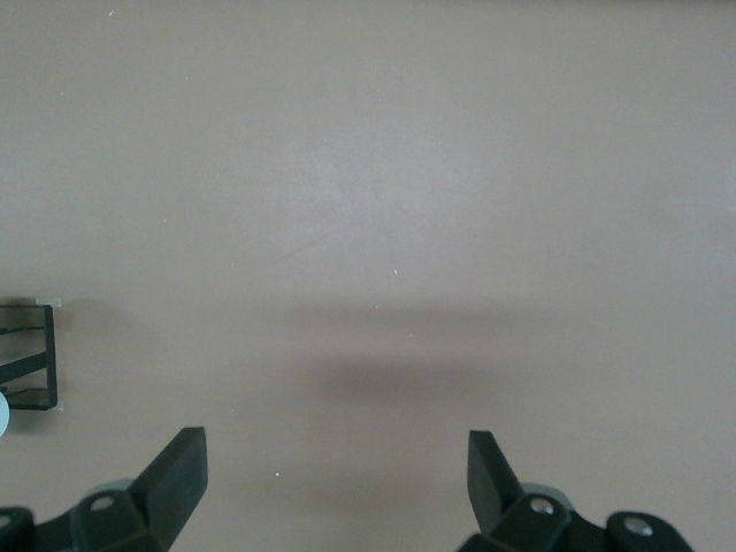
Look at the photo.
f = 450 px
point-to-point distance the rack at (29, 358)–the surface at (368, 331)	16 in
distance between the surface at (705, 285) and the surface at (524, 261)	9 in
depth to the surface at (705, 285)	21 in
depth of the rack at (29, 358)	20 in
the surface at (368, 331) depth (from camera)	21 in
